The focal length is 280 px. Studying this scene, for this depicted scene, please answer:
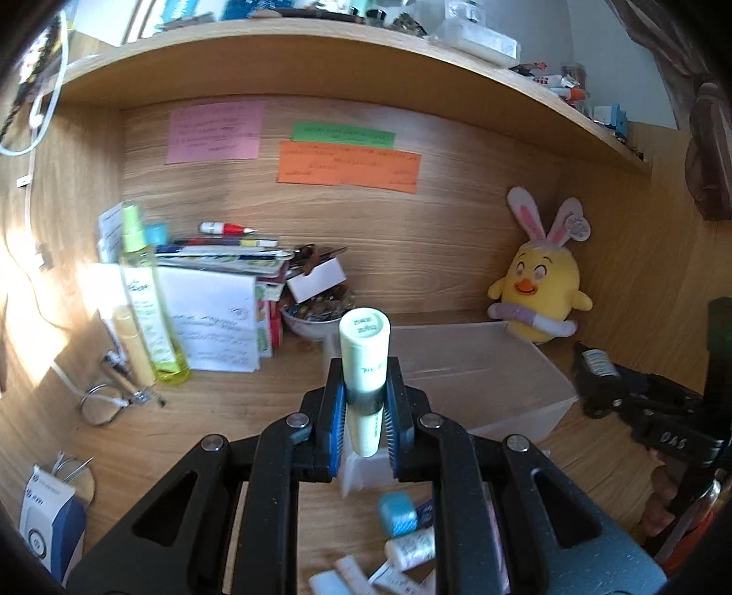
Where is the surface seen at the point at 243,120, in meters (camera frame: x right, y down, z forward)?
(-0.168, -0.242, 0.303)

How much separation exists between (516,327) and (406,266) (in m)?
0.22

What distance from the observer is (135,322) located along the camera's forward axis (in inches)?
8.70

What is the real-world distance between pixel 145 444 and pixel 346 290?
336mm

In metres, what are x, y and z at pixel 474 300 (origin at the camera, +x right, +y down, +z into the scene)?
(0.212, 0.004, 0.534)

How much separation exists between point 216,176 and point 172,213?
9.0 cm

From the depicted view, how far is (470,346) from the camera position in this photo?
36.0 centimetres

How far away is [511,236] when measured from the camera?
1.594 ft

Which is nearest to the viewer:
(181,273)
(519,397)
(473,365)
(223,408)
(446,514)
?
(446,514)

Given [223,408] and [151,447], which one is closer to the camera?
[151,447]

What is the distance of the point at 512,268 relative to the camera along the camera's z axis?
0.46 m

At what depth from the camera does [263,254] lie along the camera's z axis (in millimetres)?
303

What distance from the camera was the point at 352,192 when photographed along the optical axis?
39.2cm

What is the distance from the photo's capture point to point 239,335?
0.29 metres

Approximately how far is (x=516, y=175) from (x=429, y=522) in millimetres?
527

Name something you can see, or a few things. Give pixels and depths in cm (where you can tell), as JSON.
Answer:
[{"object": "open clear plastic box", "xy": [517, 366]}, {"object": "pale green tube", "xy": [365, 348], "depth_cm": 8.6}, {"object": "yellow chick plush", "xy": [540, 293], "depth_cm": 39.3}, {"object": "tall yellow-green spray bottle", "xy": [151, 311], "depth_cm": 22.3}]

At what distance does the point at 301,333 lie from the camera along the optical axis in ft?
1.23

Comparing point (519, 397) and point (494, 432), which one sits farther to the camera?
point (519, 397)
